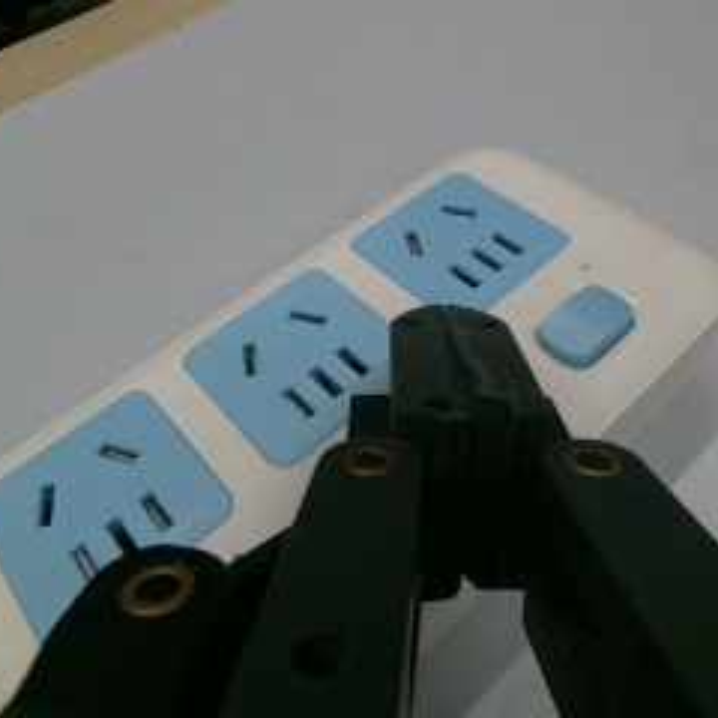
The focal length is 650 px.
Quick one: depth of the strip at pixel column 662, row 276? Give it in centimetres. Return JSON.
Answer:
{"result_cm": 12.6}
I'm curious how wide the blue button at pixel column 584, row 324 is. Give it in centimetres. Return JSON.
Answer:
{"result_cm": 1.2}
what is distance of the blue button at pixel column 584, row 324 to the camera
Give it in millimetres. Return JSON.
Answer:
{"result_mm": 119}
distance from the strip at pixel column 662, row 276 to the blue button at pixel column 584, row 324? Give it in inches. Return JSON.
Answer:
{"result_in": 0.8}
